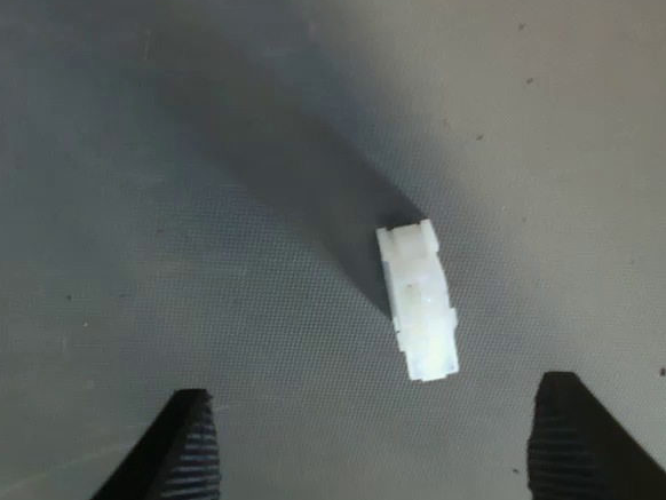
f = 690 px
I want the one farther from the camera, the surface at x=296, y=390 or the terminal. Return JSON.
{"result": "surface at x=296, y=390"}
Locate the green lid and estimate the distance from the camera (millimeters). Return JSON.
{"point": null, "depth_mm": null}
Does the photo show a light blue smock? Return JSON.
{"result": false}
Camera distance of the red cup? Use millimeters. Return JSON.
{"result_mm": null}
